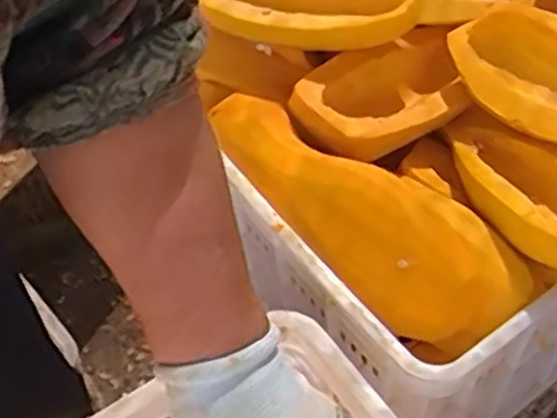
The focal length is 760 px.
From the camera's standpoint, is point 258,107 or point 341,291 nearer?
point 341,291

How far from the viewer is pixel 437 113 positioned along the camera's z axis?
2.531 ft

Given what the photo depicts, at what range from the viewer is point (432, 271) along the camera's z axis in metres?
0.63

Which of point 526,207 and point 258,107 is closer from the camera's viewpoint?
point 526,207

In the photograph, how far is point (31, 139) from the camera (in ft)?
1.21

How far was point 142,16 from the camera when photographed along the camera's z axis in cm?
34.9

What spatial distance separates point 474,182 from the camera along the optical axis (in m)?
0.70

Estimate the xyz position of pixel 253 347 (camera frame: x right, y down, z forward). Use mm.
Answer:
(-11, 67, 373)

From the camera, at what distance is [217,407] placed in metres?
0.36

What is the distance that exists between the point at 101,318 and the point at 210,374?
1.00m

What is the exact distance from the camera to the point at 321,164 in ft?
2.35

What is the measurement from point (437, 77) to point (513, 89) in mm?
99

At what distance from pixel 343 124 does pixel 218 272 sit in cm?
39.7

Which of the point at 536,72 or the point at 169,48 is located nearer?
the point at 169,48

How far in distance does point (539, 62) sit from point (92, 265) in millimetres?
866

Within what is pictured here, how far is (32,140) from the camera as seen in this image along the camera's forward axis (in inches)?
14.59

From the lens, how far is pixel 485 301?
2.074ft

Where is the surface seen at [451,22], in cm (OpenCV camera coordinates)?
(19.0, -20.5, 81.5)

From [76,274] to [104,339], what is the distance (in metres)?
0.13

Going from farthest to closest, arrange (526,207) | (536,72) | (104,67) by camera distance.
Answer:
(536,72) → (526,207) → (104,67)

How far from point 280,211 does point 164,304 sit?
360 mm

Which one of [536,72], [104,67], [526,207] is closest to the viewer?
[104,67]

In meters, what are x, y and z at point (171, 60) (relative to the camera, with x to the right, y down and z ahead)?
(-0.047, -0.067, 0.354)
